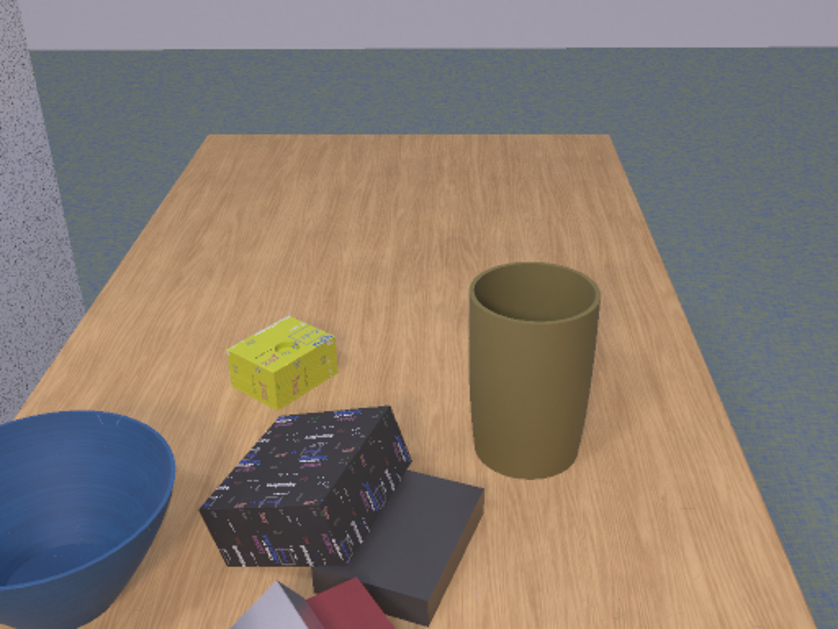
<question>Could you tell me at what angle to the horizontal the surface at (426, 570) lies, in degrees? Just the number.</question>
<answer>0</answer>
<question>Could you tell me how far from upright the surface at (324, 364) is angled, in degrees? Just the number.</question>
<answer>0</answer>
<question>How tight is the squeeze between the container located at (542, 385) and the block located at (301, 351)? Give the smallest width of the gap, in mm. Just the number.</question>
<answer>137</answer>
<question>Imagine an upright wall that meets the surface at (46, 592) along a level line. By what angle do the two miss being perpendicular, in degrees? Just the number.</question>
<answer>71</answer>
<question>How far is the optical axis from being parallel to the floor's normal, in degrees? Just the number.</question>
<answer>60</answer>
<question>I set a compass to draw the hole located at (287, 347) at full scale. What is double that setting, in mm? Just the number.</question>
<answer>20</answer>
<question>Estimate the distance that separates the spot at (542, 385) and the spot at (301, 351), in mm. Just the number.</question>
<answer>218</answer>
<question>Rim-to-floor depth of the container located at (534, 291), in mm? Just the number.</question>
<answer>128</answer>
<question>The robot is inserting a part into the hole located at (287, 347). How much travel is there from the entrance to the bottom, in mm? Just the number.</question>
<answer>5</answer>
